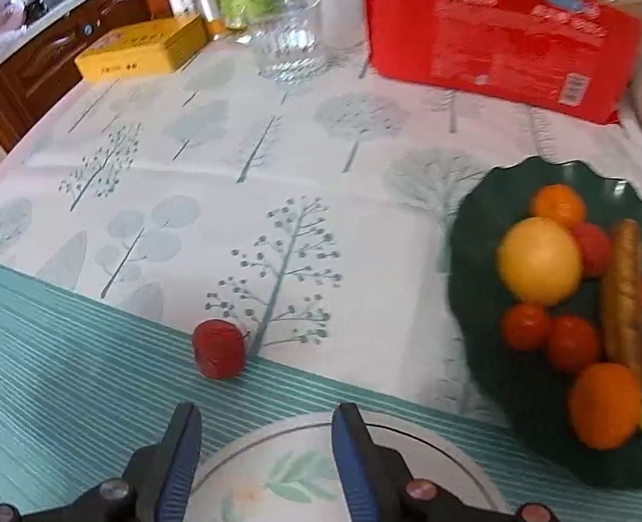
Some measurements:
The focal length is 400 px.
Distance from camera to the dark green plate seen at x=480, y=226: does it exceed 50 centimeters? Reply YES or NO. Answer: NO
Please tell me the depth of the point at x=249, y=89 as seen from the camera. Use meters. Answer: 0.402 meters
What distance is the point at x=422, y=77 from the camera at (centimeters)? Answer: 37.5 centimeters
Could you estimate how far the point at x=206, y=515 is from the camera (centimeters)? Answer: 17.4 centimeters
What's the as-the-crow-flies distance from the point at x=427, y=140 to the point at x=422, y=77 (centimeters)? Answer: 9.7 centimeters
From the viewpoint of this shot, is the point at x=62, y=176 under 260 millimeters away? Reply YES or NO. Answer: NO
